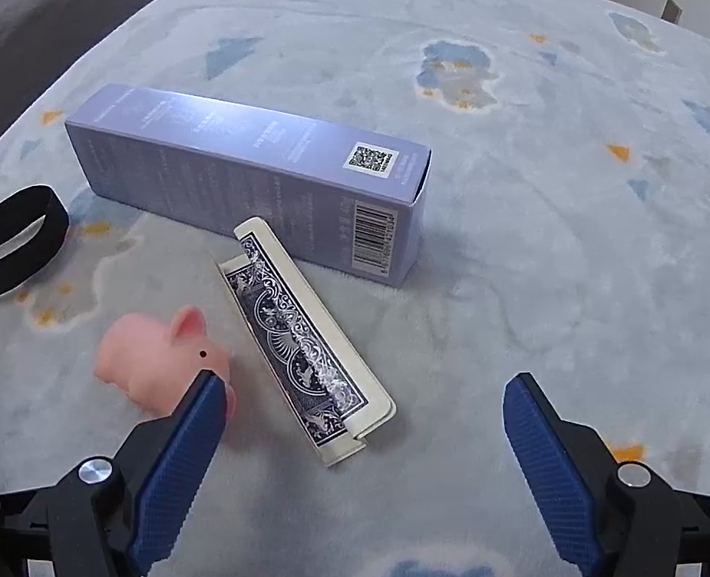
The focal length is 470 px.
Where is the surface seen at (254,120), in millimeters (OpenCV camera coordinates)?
(-37, -60, 160)

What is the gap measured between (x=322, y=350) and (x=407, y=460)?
1.70 inches

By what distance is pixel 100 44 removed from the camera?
28.5 cm

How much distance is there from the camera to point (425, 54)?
0.897ft

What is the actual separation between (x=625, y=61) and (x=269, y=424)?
36.0 centimetres

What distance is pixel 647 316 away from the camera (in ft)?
0.554

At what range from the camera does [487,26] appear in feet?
1.000

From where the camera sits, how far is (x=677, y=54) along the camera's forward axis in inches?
12.66

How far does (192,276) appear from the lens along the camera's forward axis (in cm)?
17.4

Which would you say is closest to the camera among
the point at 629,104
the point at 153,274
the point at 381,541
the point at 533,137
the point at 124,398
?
the point at 381,541

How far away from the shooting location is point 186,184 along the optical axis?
168mm

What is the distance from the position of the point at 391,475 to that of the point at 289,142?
0.371 ft

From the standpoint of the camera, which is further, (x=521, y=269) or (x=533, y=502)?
(x=521, y=269)

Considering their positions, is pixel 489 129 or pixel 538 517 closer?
pixel 538 517

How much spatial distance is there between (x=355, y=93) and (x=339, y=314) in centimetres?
13.9

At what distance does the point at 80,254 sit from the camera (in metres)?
0.178

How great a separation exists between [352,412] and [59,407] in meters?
0.105

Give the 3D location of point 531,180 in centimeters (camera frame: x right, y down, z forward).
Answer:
(8.4, -5.0, 20.9)

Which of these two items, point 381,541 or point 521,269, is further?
point 521,269

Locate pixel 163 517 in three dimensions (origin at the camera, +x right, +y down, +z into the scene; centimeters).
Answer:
(-3.5, 4.3, 7.5)

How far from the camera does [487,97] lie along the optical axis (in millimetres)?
248

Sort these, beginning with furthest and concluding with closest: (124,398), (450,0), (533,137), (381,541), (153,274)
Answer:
(450,0) > (533,137) > (153,274) > (124,398) > (381,541)

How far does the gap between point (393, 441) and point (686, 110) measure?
0.314 metres
